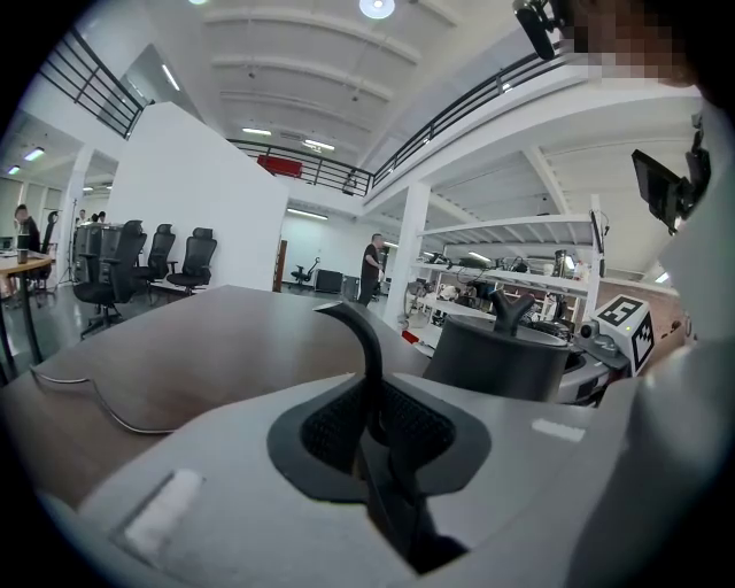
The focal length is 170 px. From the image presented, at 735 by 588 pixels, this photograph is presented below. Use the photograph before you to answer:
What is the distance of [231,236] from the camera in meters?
2.012

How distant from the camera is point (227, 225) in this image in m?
1.957

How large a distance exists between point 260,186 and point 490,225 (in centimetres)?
290.3

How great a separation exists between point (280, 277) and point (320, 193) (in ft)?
6.864

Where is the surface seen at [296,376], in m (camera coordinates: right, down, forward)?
(-0.122, 0.143, 0.262)

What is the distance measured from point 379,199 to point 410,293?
2.208 metres

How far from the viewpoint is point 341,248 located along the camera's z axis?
15.372ft

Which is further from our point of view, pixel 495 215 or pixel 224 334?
pixel 495 215

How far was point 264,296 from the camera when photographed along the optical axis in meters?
0.715

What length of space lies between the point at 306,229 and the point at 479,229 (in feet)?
13.709

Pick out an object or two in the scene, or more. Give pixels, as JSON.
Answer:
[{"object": "kettle", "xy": [505, 358]}]

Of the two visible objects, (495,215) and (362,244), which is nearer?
(495,215)

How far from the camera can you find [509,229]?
3.723 ft

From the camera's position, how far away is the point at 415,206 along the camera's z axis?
2.132 metres

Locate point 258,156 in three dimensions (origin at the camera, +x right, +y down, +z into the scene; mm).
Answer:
(-2487, -3034, 2923)

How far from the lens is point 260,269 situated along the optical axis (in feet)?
7.595

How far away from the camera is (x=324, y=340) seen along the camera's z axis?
428 millimetres

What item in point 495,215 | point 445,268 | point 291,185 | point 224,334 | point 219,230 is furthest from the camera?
point 291,185
